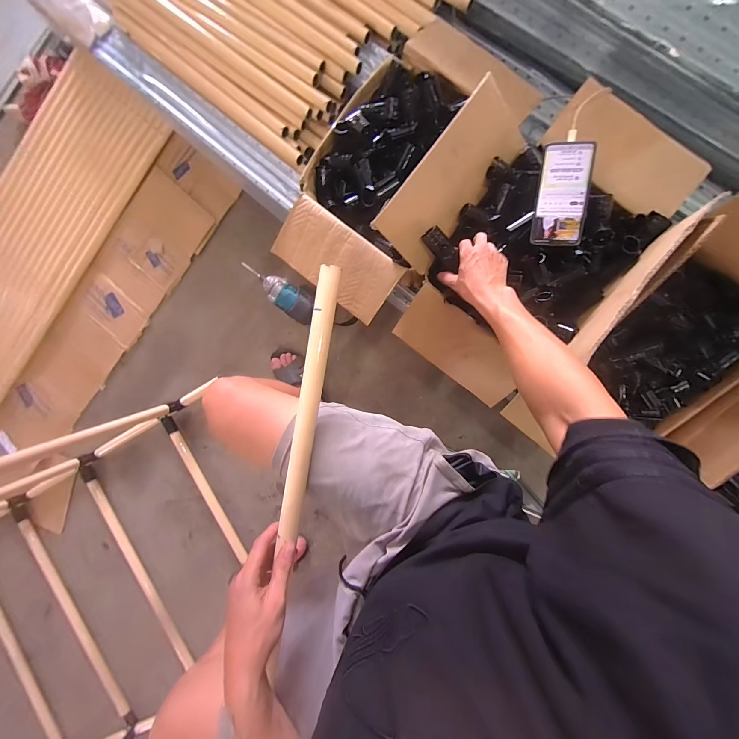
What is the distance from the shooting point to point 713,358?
24.03 inches

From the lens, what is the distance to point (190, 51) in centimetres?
77.4

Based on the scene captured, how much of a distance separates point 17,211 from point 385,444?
1355 millimetres

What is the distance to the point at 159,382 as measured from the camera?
39.48 inches

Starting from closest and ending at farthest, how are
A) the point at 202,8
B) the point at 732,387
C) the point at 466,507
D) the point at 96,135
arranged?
the point at 466,507, the point at 732,387, the point at 202,8, the point at 96,135

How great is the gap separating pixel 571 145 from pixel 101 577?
168.6 cm

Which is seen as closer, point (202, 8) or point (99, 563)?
point (202, 8)

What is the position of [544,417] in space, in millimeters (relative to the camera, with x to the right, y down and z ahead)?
(201, 55, 377)

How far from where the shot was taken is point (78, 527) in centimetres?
107.4

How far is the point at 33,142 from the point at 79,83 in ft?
0.751

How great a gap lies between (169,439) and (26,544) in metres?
0.609

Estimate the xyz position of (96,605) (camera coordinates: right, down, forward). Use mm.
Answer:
(-892, 772, 1071)

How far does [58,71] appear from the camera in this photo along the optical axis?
3.237 ft

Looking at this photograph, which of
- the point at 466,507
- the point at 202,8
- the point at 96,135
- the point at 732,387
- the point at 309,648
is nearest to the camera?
the point at 466,507

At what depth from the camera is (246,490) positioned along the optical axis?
104.6cm

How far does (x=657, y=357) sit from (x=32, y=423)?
5.600 ft

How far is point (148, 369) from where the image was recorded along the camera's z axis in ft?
3.313

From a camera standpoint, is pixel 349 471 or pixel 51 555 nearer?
pixel 349 471

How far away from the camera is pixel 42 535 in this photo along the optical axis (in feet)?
3.429

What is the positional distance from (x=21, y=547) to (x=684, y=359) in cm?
189.7

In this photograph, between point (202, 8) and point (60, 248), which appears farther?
point (60, 248)

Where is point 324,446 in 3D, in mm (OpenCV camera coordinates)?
(-60, 104, 444)

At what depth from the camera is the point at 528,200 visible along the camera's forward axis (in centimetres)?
56.2
